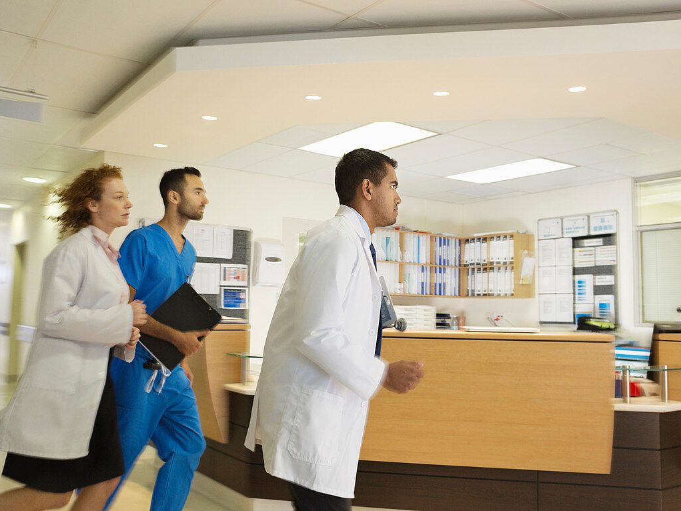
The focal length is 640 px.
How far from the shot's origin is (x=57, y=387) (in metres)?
2.00

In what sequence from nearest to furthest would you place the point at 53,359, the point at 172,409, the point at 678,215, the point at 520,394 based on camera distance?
the point at 53,359, the point at 172,409, the point at 520,394, the point at 678,215

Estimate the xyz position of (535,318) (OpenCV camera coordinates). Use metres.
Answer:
(2.23, 0.72, 7.33)

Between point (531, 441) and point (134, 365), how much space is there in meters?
1.90

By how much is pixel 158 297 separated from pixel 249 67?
4.88ft

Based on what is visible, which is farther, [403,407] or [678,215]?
[678,215]

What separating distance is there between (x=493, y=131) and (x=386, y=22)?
1.94 m

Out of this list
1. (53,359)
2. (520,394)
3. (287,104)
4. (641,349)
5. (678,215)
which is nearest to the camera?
(53,359)

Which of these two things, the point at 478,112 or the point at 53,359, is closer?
the point at 53,359

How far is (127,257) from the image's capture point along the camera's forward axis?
258 cm

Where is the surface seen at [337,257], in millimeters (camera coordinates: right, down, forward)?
(-7, 6, 1640)

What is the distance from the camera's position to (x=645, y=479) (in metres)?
3.10

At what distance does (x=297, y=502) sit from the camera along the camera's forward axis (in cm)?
168

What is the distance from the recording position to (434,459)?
3.23 m

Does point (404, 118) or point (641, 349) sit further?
point (641, 349)

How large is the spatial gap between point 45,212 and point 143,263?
6757mm

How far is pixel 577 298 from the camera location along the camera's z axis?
6.98 m

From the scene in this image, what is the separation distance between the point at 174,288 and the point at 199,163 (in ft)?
11.9

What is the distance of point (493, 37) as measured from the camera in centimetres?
321

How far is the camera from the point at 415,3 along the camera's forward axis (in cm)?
317

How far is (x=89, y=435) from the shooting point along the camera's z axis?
206 centimetres

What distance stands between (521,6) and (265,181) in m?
3.95

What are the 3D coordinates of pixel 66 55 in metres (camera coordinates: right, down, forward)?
(-1.71, -1.25, 3.95)
